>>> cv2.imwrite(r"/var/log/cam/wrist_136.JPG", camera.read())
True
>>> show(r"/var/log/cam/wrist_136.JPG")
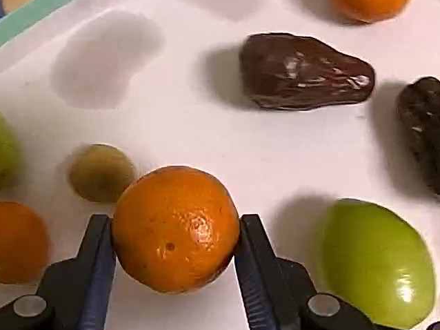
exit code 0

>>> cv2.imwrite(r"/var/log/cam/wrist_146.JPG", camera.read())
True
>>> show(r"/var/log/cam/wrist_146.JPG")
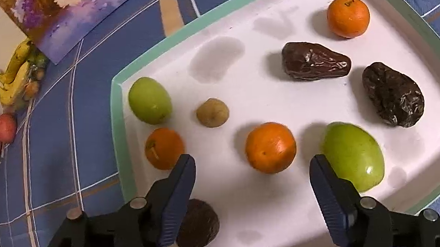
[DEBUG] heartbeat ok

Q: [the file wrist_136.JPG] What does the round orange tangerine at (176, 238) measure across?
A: Roughly 3.3 centimetres
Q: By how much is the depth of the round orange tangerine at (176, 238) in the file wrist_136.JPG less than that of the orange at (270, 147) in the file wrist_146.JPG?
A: 4.6 centimetres
